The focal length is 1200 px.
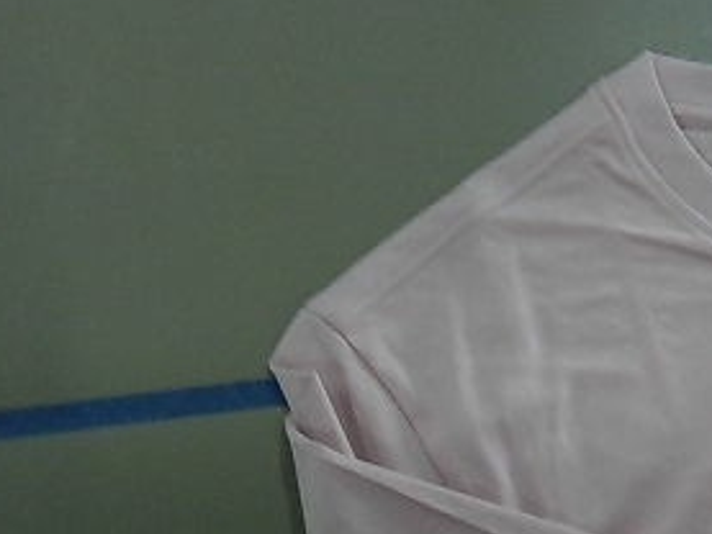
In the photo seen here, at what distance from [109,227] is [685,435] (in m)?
0.208

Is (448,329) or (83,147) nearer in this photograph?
(448,329)

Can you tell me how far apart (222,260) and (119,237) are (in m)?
0.037

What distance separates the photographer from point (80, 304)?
412 millimetres

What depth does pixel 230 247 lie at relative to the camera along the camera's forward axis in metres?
0.416

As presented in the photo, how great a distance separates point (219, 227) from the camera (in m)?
0.419

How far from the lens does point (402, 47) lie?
0.437 m

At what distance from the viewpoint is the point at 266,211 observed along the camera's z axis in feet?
1.378

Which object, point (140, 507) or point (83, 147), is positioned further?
point (83, 147)

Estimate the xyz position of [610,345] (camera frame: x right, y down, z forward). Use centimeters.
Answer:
(8.5, 2.6, 39.6)

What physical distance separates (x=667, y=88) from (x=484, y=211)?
0.080 meters

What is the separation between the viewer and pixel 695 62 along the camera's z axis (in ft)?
1.402

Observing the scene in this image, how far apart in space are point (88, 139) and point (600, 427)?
0.672 ft

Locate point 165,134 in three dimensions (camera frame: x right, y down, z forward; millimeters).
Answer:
(-67, -46, 432)

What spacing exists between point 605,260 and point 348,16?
130 mm

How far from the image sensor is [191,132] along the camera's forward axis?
1.416ft

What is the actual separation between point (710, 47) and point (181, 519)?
0.817ft

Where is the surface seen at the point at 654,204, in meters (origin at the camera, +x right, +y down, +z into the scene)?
(0.103, -0.022, 0.411)

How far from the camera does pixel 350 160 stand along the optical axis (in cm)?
42.4

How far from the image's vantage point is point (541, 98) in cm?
42.8
